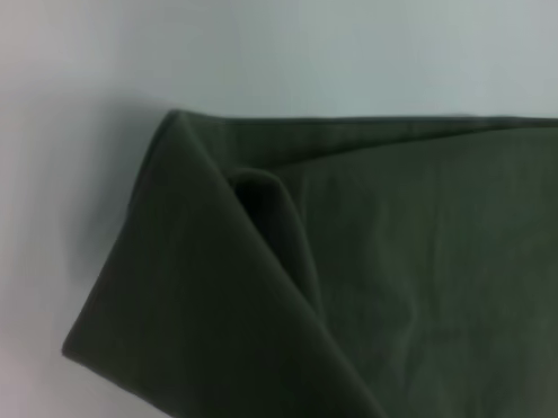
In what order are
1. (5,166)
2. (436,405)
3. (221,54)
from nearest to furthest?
(5,166) → (221,54) → (436,405)

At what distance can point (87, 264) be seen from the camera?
23.7 centimetres

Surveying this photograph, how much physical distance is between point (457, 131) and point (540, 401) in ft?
0.521

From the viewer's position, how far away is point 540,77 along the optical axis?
1.428 ft

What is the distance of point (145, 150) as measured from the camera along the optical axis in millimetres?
254

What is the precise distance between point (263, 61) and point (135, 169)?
78 mm

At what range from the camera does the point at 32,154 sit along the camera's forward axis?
227 mm

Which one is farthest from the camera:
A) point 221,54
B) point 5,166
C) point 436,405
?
point 436,405

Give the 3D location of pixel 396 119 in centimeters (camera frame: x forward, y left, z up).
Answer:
(34.2, -5.8, 4.5)

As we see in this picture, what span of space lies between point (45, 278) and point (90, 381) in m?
0.039

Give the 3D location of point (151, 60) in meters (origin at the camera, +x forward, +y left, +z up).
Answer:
(0.258, 0.048, 0.056)

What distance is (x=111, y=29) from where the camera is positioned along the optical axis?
24.8 cm

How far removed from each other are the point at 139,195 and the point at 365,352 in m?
0.133

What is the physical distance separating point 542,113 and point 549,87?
2.0 cm

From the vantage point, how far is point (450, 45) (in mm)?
376

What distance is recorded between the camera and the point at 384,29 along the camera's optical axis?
1.122 feet

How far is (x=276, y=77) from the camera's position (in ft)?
0.972

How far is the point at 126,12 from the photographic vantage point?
252 mm

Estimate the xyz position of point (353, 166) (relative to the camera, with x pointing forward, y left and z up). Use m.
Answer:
(0.317, -0.034, 0.020)

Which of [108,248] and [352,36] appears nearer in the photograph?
[108,248]

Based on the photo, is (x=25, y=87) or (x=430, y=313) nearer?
(x=25, y=87)
